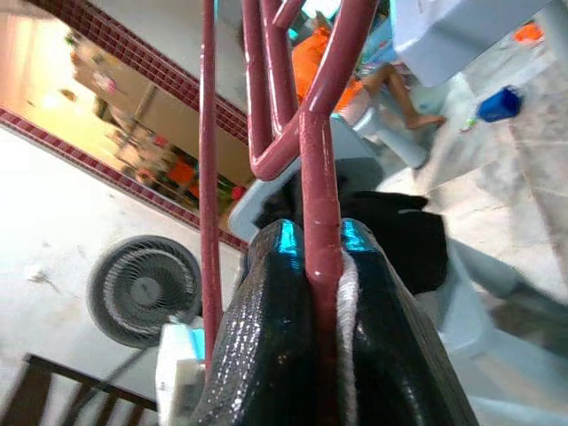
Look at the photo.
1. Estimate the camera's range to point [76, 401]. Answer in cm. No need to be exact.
95cm.
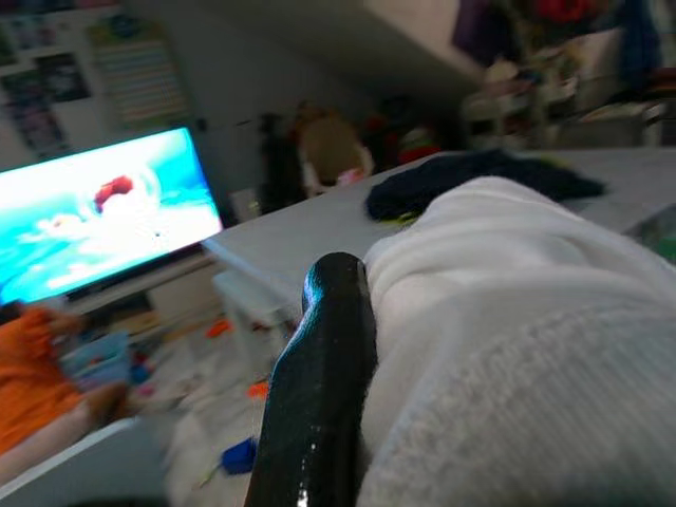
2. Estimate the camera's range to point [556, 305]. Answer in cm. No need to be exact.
7cm.
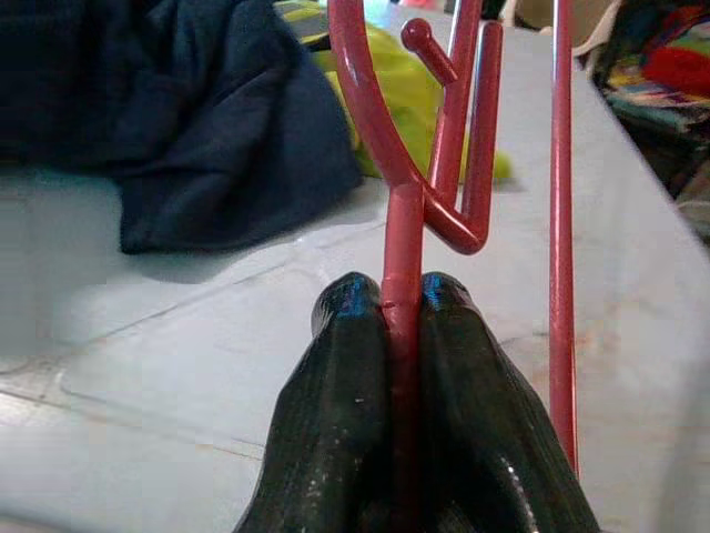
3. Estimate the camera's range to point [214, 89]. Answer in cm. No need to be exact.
25cm.
